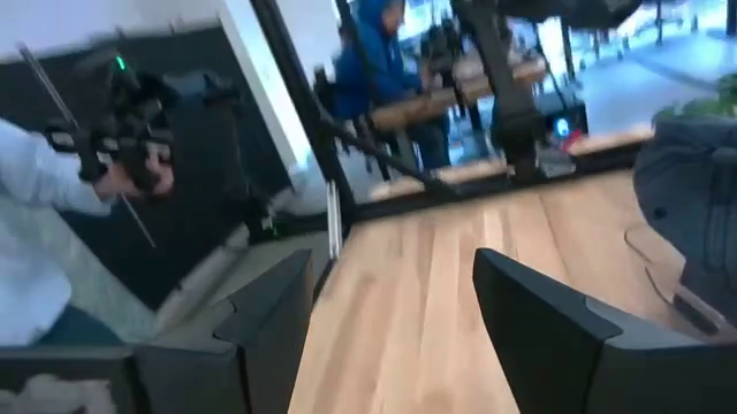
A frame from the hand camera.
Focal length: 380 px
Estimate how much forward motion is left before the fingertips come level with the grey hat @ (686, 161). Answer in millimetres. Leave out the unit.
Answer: 183
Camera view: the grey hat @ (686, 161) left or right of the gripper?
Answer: right
